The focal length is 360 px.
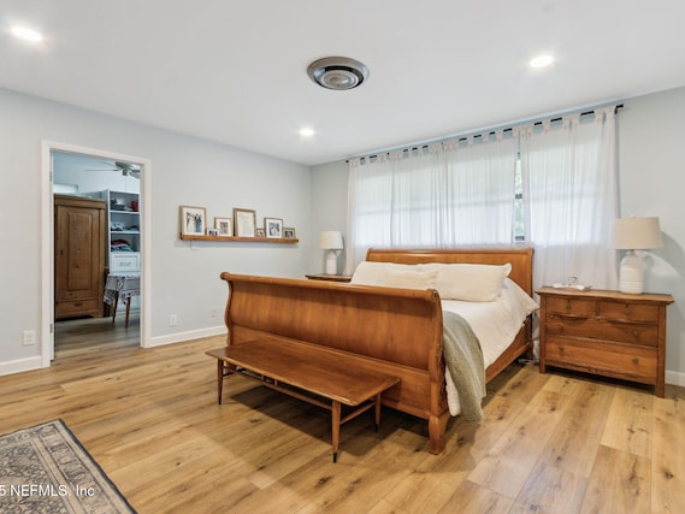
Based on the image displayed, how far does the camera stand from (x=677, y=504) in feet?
5.07

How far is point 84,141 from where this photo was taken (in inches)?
139

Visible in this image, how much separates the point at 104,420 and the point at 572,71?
4.09 meters

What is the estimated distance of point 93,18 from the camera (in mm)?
2145

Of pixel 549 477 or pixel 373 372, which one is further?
pixel 373 372

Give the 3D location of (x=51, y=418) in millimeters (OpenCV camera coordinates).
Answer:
(-1881, 1042, 2344)

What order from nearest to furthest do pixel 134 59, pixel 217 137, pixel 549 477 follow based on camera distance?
pixel 549 477, pixel 134 59, pixel 217 137

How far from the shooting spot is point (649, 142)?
3.06 m

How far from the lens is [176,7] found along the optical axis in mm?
2043

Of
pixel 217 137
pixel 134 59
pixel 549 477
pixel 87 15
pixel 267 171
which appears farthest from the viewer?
pixel 267 171

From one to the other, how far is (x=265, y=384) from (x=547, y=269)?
290 centimetres

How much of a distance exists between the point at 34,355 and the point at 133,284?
6.08ft

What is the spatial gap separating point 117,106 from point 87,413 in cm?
272

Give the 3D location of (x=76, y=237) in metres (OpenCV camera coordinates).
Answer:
(-4.09, -0.30, 5.58)

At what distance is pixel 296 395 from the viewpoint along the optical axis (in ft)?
6.96

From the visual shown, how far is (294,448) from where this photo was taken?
6.56 ft

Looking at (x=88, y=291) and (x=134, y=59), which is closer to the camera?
(x=134, y=59)

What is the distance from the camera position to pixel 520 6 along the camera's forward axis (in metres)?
1.99

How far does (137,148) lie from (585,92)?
435 cm

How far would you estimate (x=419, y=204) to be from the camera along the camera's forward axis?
14.7ft

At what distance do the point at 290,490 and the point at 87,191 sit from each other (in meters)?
6.58

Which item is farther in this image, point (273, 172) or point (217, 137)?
point (273, 172)

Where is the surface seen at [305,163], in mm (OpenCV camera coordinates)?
(-579, -1467, 5613)
